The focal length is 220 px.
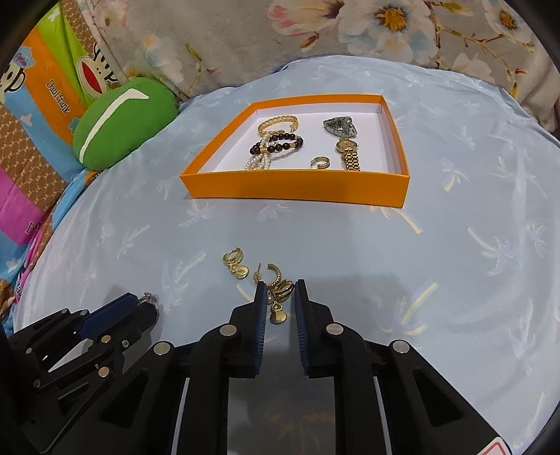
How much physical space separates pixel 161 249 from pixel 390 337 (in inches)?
7.65

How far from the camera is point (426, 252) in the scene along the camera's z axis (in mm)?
123

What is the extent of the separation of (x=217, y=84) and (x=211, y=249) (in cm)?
53.2

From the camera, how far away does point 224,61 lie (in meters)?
0.401

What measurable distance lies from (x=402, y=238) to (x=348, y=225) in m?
0.040

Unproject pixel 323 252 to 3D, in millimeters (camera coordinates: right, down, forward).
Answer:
(28, 12, 143)

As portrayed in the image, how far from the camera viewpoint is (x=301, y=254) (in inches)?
5.75

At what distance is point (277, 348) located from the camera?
0.359 ft

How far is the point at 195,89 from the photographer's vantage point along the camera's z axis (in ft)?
1.591

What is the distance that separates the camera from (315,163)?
20.7cm

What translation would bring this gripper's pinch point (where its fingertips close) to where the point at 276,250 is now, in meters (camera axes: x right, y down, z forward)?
(-0.004, -0.026, 0.024)

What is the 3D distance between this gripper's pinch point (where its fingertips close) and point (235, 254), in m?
0.051

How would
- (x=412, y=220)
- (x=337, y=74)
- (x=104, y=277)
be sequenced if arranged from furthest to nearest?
(x=337, y=74) → (x=104, y=277) → (x=412, y=220)

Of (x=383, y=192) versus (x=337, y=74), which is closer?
(x=383, y=192)

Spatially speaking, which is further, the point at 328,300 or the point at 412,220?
the point at 412,220

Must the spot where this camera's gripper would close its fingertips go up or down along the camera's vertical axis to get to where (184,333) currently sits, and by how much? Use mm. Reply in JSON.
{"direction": "down", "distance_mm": 29}

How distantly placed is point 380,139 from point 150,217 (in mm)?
284

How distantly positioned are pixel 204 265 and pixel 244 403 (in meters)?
0.104

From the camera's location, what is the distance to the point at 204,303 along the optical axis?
5.38 inches

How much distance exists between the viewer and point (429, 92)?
9.80 inches

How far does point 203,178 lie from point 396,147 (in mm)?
183

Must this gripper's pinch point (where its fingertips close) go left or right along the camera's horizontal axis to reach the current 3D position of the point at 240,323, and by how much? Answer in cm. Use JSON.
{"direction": "left", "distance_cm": 1.8}

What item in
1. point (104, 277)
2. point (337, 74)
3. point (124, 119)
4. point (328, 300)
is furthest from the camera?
point (124, 119)

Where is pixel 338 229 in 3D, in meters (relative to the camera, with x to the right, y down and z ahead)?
(0.041, -0.004, 0.152)

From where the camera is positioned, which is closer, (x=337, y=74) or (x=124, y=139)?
(x=337, y=74)

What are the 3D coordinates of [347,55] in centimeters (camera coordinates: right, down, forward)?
(14.7, -39.9, 34.2)

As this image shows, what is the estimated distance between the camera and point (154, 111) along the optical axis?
0.449m
